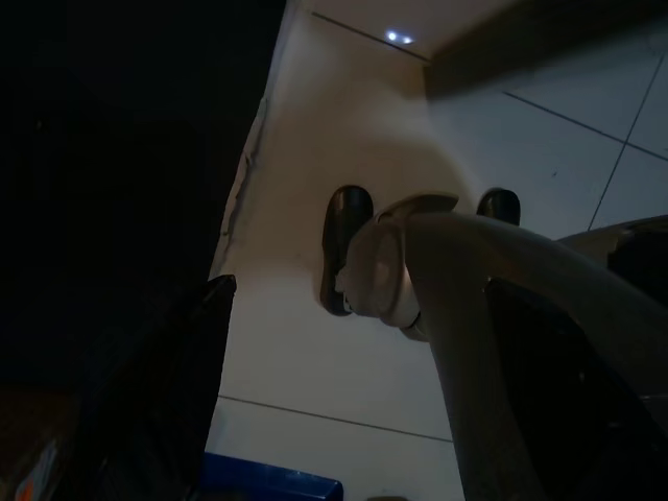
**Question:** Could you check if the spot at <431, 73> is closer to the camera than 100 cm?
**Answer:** Yes

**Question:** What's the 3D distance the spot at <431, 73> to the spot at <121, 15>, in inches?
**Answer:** About 15.4 in

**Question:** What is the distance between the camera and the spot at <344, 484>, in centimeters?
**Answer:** About 70.4 cm

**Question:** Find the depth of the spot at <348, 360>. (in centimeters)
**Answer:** About 65.4 cm

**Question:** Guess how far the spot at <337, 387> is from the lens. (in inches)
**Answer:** About 26.0 in

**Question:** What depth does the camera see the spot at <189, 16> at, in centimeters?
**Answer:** About 50.7 cm

